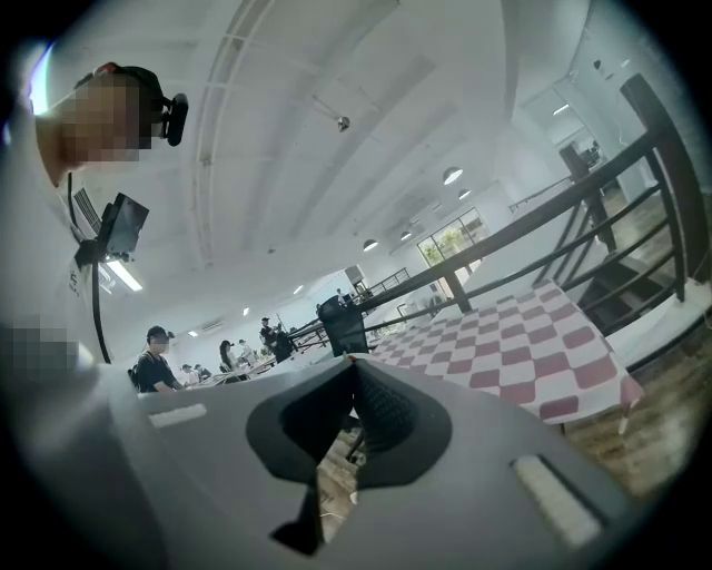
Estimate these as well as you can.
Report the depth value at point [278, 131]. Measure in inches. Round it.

80 inches.

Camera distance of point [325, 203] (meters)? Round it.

4.33 meters.

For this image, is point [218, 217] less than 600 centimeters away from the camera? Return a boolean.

True

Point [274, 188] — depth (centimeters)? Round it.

306 centimeters.

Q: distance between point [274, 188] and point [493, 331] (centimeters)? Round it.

401 centimeters.

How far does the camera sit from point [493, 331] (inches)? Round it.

21 inches.

